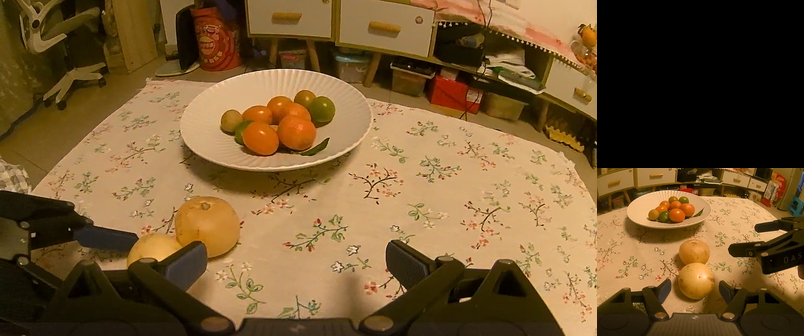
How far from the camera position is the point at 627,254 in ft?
0.615

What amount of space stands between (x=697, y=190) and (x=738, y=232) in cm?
106.8

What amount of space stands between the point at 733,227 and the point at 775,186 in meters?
1.814

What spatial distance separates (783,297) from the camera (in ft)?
0.566

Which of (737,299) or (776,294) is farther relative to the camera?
(776,294)

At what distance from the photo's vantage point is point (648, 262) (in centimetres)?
18.7

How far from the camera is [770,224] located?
0.186m

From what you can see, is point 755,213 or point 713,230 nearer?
point 713,230

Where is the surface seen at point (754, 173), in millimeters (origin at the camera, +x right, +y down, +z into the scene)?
(747, -1077, 1189)

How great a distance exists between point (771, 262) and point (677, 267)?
14.7 cm

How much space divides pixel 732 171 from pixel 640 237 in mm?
1375

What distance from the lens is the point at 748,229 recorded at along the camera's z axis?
314 millimetres

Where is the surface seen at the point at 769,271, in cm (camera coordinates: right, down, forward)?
(6.2, 1.7, 8.9)

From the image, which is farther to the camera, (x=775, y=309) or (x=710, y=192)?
(x=710, y=192)

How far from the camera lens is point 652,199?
296 millimetres

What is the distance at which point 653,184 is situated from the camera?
875 millimetres

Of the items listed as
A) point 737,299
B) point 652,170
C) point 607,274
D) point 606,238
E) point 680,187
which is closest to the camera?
point 737,299

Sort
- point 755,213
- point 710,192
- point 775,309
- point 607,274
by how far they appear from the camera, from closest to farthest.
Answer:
point 775,309, point 607,274, point 755,213, point 710,192

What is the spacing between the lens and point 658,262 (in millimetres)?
192

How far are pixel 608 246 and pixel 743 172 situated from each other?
1.800 meters

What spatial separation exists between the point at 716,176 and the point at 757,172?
662 mm

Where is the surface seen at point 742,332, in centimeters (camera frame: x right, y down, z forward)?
(2.2, 4.0, 4.5)

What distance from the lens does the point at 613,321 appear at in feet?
0.137
